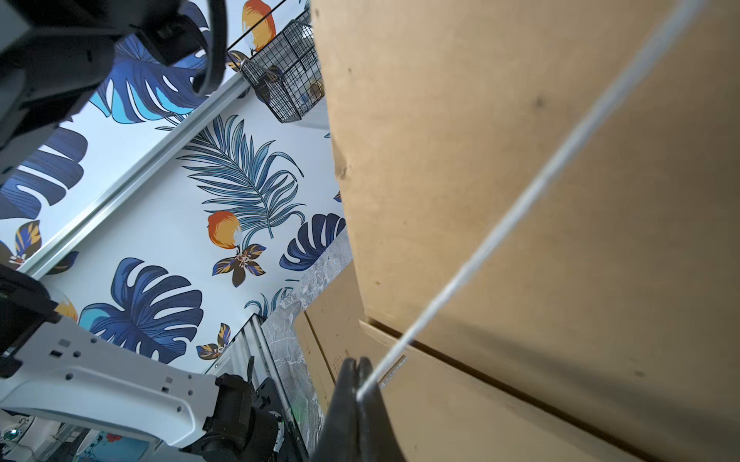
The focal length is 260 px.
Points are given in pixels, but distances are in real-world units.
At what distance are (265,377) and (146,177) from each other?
418 millimetres

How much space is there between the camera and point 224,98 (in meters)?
0.505

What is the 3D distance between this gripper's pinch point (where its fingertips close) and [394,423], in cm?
31.5

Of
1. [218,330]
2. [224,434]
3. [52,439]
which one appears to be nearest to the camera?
[224,434]

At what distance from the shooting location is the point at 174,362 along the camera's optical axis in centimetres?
59.7

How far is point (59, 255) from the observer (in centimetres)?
42.3

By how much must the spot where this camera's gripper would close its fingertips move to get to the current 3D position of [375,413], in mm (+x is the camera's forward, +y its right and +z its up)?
(-28, 4, 5)

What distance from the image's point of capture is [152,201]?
0.506m

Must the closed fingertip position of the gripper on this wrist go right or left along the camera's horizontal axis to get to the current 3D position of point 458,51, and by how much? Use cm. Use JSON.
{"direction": "right", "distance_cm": 1.9}

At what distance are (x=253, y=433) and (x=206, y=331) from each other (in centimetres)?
32.7

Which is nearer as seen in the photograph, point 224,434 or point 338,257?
point 224,434

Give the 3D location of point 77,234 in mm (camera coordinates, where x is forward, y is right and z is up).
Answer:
(431, -469, -13)

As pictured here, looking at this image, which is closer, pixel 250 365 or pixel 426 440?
pixel 426 440

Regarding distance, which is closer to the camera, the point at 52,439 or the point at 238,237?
the point at 238,237

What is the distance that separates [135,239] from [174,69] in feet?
1.019

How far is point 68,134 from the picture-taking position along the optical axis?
41.9cm

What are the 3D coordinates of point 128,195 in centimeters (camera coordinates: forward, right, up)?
(45.6, -40.6, 5.0)

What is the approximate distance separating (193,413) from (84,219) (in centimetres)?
36.2

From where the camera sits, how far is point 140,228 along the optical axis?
0.504 meters

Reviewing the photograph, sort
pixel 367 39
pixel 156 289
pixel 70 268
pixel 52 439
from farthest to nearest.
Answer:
1. pixel 52 439
2. pixel 156 289
3. pixel 70 268
4. pixel 367 39

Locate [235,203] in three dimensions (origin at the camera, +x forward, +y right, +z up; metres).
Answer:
(0.591, -0.281, 0.048)

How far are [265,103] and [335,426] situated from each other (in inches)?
23.25

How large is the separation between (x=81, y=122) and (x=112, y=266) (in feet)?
0.794

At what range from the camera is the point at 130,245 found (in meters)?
0.501

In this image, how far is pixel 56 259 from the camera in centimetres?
42.2

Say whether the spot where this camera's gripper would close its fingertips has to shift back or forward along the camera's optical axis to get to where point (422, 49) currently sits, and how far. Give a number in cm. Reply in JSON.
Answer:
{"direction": "back", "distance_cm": 4.1}

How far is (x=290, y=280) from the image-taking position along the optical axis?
70.7 centimetres
